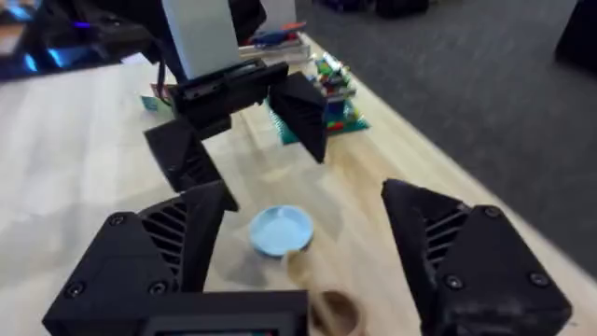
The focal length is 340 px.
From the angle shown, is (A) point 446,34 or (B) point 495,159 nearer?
(B) point 495,159

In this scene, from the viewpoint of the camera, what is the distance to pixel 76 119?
0.667m

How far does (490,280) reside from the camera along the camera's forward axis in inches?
4.32

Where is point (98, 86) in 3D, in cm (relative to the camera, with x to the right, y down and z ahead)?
(-46.1, -17.4, 77.0)

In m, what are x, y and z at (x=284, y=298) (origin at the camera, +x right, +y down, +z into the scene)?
(-0.005, 0.040, 0.100)

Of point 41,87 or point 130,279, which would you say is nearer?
point 130,279

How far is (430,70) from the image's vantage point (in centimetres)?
273.6

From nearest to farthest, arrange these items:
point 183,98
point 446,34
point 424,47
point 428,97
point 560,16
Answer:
point 183,98, point 428,97, point 424,47, point 446,34, point 560,16

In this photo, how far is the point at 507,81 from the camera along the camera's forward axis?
2556 mm

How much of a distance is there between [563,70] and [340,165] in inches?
117.60

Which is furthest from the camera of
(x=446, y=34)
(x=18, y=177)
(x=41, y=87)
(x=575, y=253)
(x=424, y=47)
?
(x=446, y=34)

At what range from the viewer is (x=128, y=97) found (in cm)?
72.6

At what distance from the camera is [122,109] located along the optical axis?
0.690 metres

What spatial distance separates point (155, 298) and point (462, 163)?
6.555 feet

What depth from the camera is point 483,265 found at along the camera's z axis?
0.116 metres

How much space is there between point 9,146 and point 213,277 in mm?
491

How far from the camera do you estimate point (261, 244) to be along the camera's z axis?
0.424 metres

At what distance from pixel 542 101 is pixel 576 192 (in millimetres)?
917

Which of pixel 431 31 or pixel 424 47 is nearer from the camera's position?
pixel 424 47

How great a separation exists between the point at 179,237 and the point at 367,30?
3658mm

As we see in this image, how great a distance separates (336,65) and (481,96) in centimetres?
220.4

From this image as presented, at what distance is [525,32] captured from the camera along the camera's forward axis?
329.6 cm

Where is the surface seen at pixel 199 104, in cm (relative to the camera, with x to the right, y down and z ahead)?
(-10.4, -5.9, 34.3)
